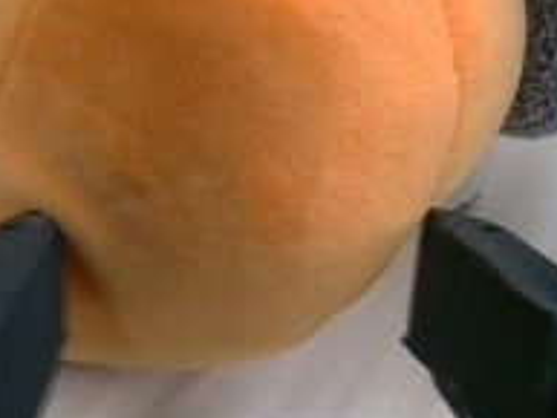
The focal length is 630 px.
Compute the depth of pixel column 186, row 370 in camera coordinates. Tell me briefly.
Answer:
Depth: 155 mm.
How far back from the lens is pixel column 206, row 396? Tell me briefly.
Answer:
Maybe 154 mm.
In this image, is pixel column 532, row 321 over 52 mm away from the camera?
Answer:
yep
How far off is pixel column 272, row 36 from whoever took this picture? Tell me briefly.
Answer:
Depth: 72 mm.
